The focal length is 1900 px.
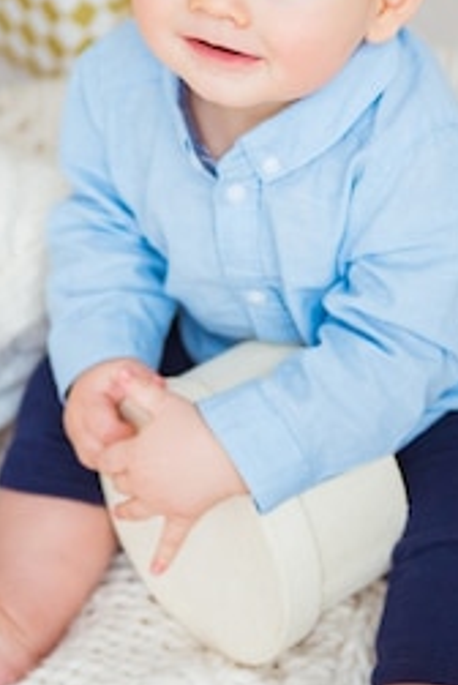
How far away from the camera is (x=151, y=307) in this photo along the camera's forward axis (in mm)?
1089

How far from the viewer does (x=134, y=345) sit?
107 cm

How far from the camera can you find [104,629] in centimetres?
105

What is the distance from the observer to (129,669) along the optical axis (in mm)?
1015

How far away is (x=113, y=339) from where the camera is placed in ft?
3.47

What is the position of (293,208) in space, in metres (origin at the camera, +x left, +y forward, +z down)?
(-0.03, 0.99, -0.07)

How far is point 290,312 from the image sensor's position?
104 cm

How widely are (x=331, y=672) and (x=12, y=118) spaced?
556 mm

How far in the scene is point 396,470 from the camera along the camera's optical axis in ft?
3.40

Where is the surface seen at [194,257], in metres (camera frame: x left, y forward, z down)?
(0.02, 1.04, -0.05)

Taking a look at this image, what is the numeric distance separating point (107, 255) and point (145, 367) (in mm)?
80

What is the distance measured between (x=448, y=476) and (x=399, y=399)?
0.08 metres

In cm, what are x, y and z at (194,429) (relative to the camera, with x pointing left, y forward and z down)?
(2, 96, 4)

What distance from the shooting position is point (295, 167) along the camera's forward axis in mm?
985

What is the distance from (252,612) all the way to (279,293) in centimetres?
17

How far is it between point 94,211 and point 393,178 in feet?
0.64

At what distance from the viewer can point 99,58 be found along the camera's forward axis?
106 centimetres

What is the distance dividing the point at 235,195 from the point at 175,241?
6 cm
